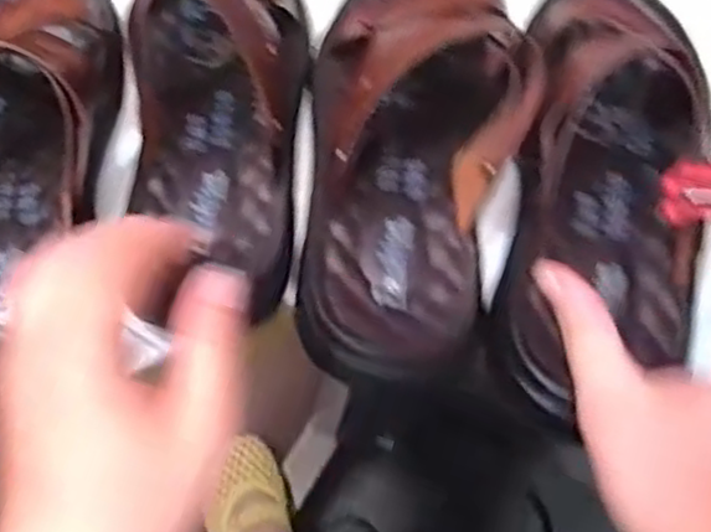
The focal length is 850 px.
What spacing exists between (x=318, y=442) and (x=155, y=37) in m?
0.706

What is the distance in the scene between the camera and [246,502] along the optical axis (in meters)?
0.993

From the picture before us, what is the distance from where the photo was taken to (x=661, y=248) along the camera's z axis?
455mm

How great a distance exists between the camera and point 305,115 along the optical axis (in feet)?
1.657

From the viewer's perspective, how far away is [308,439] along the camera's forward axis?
109.5 centimetres

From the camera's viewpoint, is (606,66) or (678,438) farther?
(606,66)

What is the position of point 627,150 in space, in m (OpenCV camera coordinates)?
(0.148, -0.066, 0.497)

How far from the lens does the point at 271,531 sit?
0.970 metres

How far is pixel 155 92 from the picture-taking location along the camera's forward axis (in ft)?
1.586

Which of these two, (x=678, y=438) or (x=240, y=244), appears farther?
(x=240, y=244)

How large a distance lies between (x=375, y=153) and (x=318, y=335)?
11.3 centimetres

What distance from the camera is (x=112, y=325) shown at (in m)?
0.292

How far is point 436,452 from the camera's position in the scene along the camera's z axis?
43.12 inches

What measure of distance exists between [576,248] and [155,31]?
271 millimetres

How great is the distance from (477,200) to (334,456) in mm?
698

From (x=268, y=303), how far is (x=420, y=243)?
0.083 m

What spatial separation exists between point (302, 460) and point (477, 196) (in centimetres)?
72.0

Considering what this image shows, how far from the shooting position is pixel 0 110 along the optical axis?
464mm

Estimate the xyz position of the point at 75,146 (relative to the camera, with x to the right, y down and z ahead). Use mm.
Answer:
(-133, -56, 383)

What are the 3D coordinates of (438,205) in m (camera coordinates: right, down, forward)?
(0.041, -0.032, 0.449)
